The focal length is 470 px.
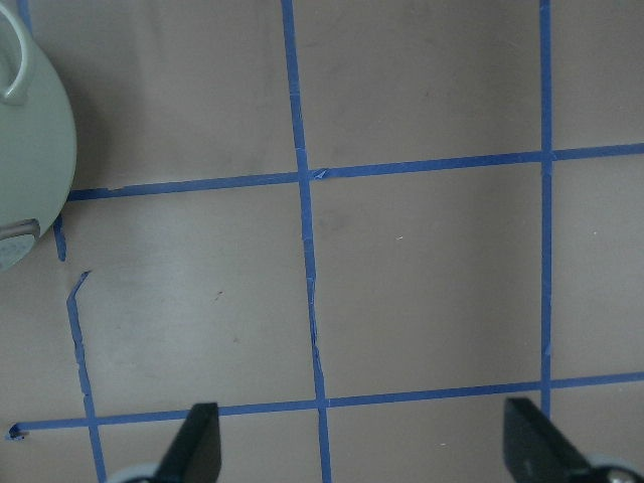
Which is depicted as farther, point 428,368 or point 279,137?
point 428,368

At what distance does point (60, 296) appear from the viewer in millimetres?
475

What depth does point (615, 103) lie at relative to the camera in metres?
0.445

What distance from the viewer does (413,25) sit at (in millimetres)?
431

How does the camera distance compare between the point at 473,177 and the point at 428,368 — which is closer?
the point at 473,177

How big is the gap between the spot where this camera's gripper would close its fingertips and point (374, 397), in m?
0.357

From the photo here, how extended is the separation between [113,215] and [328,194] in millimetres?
213

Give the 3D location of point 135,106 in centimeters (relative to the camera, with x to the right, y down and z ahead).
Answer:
(-17.9, -12.8, 44.3)

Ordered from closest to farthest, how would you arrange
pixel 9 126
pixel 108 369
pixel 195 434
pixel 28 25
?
1. pixel 195 434
2. pixel 9 126
3. pixel 28 25
4. pixel 108 369

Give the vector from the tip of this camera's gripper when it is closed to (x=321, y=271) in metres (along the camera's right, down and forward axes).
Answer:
(-0.014, -0.028, 0.313)

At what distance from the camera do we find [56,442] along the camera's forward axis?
0.505 m

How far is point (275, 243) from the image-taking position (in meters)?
0.468

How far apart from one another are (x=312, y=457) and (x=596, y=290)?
34.7 centimetres

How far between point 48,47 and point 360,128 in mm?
300

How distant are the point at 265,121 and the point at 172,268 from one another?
173mm

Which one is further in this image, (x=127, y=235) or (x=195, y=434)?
(x=127, y=235)

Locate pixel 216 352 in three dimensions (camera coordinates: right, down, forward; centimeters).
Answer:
(-11.2, 11.6, 48.8)

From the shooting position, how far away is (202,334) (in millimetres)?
484

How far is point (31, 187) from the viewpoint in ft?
1.380

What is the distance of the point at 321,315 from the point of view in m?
0.481

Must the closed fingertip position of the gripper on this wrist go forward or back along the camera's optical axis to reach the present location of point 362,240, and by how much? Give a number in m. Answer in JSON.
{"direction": "forward", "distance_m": 0.308}

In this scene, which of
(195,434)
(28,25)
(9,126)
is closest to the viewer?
(195,434)

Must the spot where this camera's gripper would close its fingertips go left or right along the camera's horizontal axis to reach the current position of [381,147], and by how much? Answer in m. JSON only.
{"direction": "right", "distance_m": 0.044}

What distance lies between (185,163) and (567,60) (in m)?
0.375

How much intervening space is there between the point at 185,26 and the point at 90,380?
370mm

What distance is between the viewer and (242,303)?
479 millimetres

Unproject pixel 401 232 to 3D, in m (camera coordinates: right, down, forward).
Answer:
(0.078, -0.009, 0.467)
